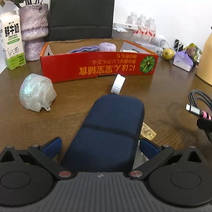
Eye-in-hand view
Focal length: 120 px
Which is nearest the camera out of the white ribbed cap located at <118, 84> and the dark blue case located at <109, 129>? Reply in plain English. The dark blue case is nearer the lens.
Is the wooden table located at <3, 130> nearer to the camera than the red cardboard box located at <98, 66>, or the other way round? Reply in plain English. The closer one is the wooden table.
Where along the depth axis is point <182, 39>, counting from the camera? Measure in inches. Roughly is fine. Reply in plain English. I'd estimate 27 inches.
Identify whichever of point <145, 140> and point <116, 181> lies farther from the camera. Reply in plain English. Point <145, 140>, by depth.
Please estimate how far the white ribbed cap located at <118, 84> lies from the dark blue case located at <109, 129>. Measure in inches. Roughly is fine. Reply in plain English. About 5 inches apart.
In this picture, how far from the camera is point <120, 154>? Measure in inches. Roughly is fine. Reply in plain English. 4 inches, roughly.
